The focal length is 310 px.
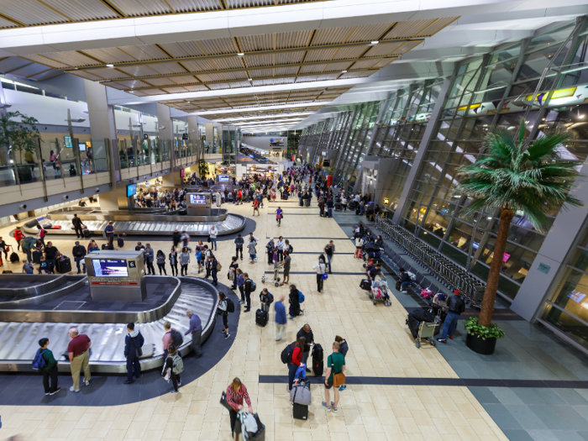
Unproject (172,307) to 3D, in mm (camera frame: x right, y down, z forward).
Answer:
(-3575, 2549, 9062)

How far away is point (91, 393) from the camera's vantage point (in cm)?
614

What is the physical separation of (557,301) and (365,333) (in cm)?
535

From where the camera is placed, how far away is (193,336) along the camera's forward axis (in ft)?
23.4

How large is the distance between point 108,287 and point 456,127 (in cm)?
1557

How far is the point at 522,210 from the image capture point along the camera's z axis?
639cm

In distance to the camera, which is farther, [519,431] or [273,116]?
[273,116]

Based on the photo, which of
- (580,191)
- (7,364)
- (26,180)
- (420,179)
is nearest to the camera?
(7,364)

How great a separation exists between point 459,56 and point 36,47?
1494 cm

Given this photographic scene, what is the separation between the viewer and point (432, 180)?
15781mm

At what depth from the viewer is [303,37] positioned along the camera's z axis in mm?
8172

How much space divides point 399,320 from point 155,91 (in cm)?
1464

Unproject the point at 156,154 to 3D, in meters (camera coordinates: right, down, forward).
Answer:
(-10.59, -5.12, 23.72)

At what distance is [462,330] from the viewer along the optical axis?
845 cm

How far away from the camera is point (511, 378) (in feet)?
21.6

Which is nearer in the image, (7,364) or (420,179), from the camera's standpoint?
(7,364)

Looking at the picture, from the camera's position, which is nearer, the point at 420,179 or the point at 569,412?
the point at 569,412

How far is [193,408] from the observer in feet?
18.8

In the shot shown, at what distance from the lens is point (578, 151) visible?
886 centimetres

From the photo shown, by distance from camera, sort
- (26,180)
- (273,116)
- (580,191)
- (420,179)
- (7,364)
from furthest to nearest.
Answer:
(273,116), (420,179), (26,180), (580,191), (7,364)

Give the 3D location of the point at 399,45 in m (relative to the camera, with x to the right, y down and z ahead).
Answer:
(3.17, -5.25, 9.25)

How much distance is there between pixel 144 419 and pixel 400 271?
896 centimetres

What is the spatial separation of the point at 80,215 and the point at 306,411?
62.5 ft
